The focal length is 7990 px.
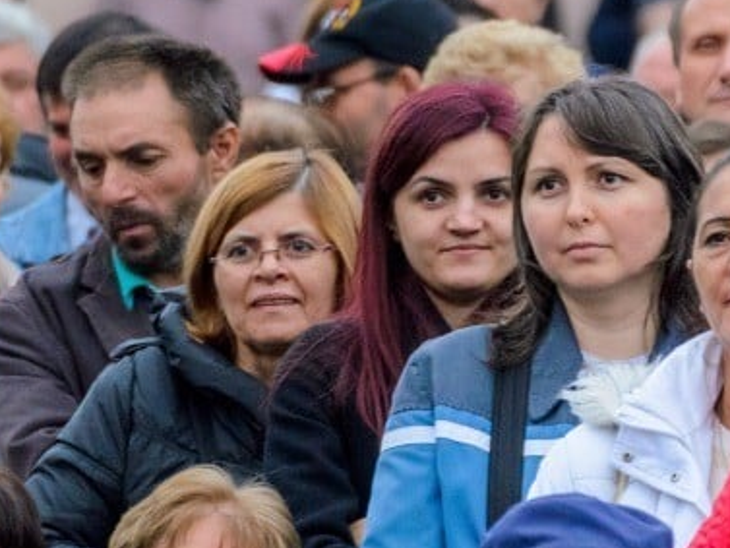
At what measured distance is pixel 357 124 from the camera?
1891 centimetres

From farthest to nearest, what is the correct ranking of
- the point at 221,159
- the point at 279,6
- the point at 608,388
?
the point at 279,6, the point at 221,159, the point at 608,388

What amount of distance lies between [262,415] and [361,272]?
46 centimetres

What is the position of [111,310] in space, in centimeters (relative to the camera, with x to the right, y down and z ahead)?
(-54, 8, 1714)

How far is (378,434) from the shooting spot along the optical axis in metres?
15.1

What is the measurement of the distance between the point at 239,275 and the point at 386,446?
1422mm

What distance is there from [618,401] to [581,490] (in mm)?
270

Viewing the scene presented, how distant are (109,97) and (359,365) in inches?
90.7

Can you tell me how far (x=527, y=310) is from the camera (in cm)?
1463

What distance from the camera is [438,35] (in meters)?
19.1

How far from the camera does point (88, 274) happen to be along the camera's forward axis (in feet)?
56.5

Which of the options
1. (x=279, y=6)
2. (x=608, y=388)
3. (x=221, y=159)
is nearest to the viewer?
(x=608, y=388)

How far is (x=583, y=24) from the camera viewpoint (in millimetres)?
27481

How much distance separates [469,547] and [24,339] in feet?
9.52

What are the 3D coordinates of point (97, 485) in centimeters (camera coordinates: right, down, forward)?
(-53, 42, 1585)

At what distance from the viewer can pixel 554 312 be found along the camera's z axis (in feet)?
48.1

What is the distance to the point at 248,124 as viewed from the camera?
18063 mm

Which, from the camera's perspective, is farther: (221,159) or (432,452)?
(221,159)

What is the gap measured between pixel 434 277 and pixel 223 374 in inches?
23.7

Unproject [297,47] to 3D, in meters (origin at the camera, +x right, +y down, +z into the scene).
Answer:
(-0.16, -0.54, 19.17)

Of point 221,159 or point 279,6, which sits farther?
point 279,6

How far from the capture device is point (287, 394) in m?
15.2

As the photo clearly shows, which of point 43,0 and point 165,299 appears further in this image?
point 43,0
